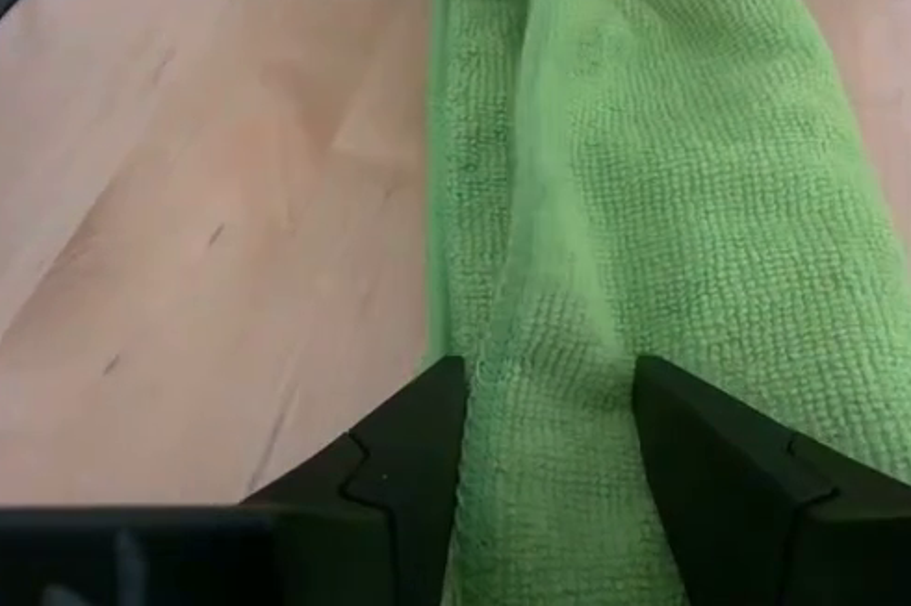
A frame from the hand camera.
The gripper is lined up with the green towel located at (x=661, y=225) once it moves 2cm to the right and 2cm up.
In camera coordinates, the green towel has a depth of 12cm.
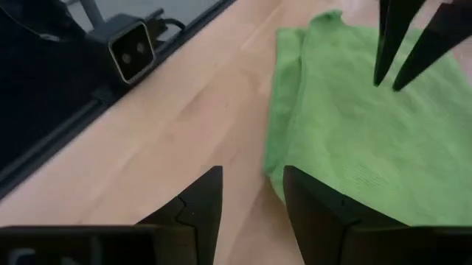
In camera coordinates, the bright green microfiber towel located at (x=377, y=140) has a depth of 20cm.
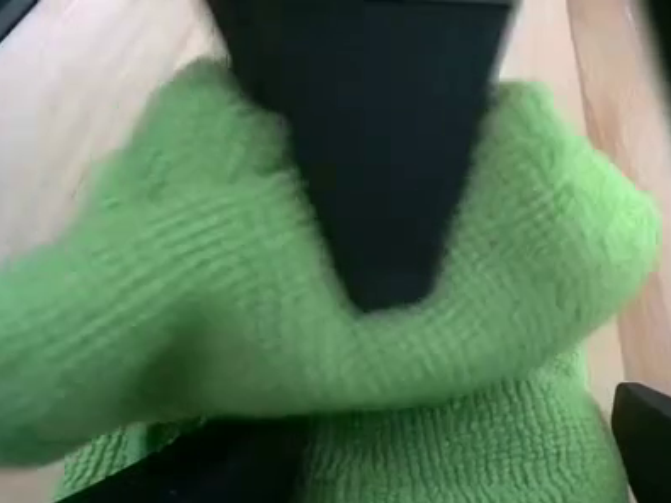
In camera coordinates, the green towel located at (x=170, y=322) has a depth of 7cm.
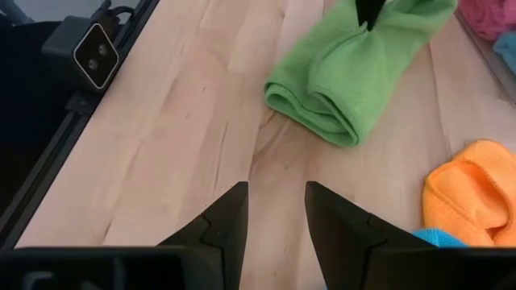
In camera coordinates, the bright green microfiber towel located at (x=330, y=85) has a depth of 22cm.
